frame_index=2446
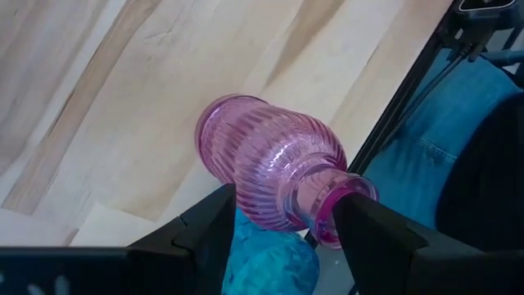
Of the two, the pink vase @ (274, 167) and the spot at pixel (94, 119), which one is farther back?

the spot at pixel (94, 119)

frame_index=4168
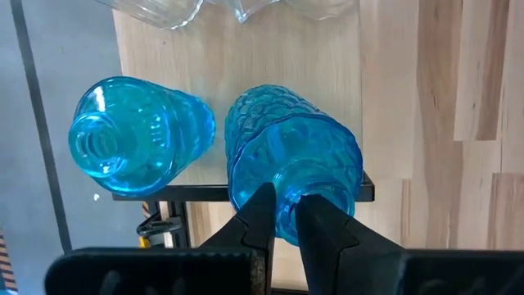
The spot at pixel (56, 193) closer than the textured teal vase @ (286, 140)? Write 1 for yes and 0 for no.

0

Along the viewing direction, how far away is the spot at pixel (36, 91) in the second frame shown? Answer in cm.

143.4 cm

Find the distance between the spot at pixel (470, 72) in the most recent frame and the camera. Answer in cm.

30.0 cm

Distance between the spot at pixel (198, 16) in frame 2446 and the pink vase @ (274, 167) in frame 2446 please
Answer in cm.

12.2 cm

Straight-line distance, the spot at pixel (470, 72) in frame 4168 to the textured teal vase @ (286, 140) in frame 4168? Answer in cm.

31.0 cm

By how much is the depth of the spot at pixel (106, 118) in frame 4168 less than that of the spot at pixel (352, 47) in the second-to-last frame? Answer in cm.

9.5 cm

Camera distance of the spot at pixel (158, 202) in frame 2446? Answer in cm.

19.8 cm

